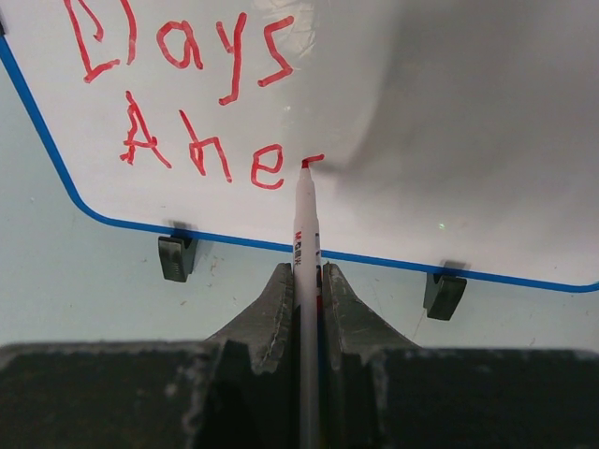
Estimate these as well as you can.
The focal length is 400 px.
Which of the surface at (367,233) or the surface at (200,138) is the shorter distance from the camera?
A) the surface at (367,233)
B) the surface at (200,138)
B) the surface at (200,138)
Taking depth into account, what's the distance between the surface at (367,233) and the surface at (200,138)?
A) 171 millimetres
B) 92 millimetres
B) 92 millimetres
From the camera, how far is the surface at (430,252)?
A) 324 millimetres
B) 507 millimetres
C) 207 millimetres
C) 207 millimetres
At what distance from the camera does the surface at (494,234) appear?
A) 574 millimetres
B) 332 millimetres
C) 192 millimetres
C) 192 millimetres
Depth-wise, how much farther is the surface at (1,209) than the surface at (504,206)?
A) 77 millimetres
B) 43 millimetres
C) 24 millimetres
A) 77 millimetres
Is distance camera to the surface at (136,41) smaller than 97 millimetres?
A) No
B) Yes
A) No
